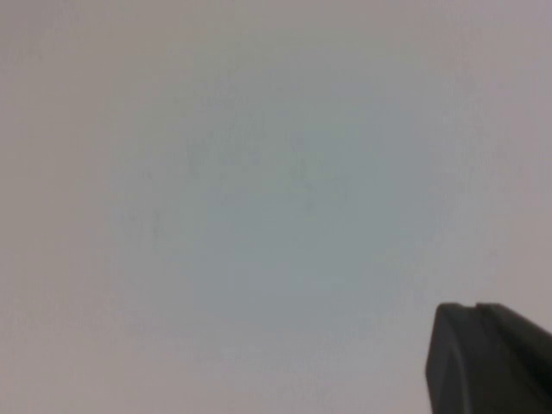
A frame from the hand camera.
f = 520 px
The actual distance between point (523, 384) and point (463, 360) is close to 1.1 centimeters.
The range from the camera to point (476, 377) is 7.9 centimeters.
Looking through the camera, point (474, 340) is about 9.1 centimeters away.
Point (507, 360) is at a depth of 8.5 centimeters.
